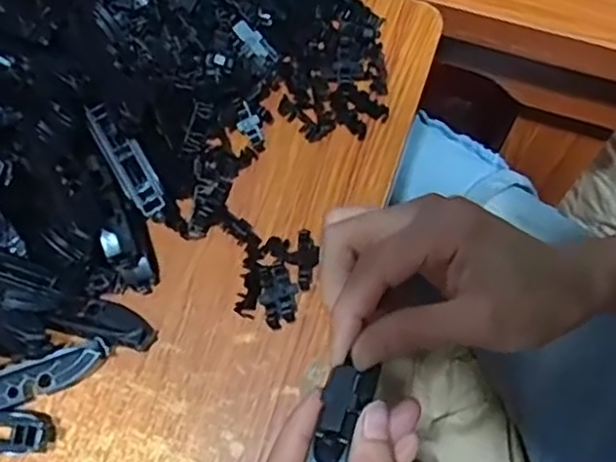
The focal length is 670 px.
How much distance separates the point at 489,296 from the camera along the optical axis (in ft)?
0.854

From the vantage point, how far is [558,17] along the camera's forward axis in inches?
17.37

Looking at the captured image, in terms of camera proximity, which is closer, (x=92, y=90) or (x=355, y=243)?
(x=355, y=243)

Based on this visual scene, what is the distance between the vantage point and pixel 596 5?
446mm

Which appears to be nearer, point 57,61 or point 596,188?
point 57,61

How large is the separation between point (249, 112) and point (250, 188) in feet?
0.153

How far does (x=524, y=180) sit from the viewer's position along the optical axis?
21.81 inches

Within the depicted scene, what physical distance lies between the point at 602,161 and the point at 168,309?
52.0 cm

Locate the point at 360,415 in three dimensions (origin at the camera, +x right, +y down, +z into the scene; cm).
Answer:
(2.0, 7.2, 26.0)

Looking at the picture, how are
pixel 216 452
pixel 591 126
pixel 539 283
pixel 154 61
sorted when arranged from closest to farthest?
pixel 539 283
pixel 216 452
pixel 154 61
pixel 591 126

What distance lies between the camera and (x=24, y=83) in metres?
0.364

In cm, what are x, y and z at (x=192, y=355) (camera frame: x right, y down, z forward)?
(-6.2, 6.6, 36.2)

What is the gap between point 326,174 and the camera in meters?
0.399

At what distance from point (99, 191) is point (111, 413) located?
0.116 metres

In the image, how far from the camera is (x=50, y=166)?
0.345 meters

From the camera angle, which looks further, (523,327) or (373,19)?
(373,19)

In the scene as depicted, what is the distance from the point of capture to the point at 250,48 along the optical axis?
408mm

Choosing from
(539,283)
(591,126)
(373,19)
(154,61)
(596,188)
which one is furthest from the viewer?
(596,188)

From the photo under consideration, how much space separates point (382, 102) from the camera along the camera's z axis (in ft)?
1.352

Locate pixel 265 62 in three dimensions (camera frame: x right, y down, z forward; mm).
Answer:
(-26, -104, 414)

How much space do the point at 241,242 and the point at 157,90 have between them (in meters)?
0.098

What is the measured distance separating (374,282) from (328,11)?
234 millimetres

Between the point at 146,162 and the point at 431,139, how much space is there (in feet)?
0.988
